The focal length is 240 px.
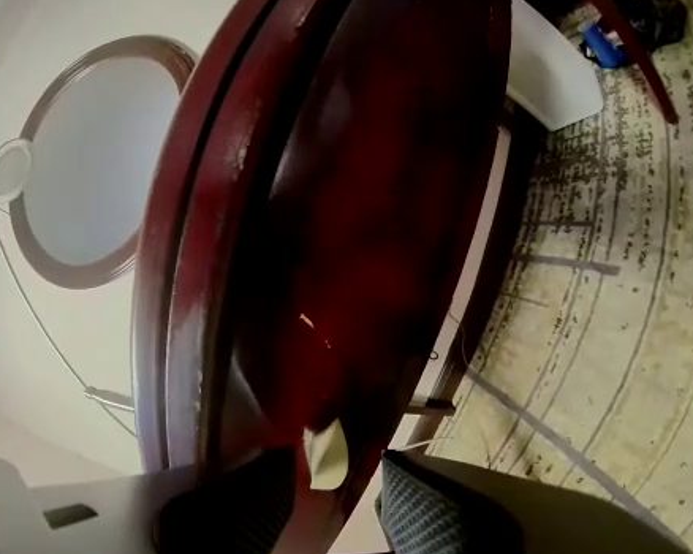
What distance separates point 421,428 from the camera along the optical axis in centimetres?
77.5

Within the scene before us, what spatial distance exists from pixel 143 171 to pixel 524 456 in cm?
127.7

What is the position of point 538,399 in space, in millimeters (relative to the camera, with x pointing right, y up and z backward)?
(530, -300, -491)

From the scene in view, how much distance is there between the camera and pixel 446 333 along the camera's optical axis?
766mm

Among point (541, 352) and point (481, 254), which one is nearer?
point (541, 352)

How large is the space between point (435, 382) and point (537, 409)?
35.7 cm

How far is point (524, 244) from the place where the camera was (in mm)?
729

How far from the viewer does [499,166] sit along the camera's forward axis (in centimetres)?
74.5

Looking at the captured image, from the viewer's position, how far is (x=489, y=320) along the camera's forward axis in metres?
0.774

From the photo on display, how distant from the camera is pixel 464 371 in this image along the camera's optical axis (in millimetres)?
788

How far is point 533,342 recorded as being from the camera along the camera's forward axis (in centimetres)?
58.1

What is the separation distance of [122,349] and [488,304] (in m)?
1.221

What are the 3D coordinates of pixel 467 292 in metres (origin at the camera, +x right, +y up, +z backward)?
(0.408, -0.039, -0.767)

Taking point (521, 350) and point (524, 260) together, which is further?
point (524, 260)

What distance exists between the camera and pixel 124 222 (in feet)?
1.685

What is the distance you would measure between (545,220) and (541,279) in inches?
7.86

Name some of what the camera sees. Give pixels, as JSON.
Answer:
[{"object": "drawer", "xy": [369, 185]}, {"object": "small pale handle", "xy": [323, 450]}]
